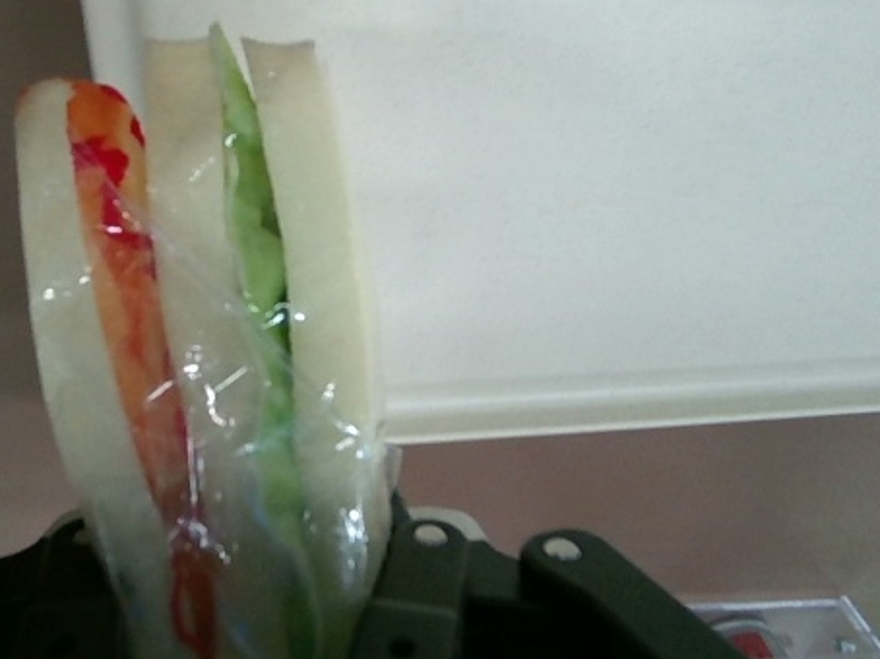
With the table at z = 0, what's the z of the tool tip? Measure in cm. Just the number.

9.6

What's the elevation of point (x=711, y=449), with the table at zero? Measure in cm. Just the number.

0.0

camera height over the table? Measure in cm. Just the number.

20.8

